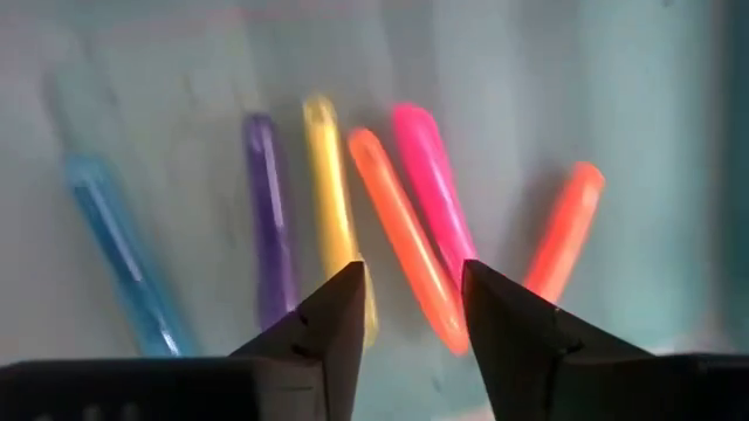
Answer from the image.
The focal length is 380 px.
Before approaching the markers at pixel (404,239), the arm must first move 0.3 centimeters to the left and 0.1 centimeters up.
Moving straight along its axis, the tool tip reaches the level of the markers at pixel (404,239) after 2.1 centimeters.
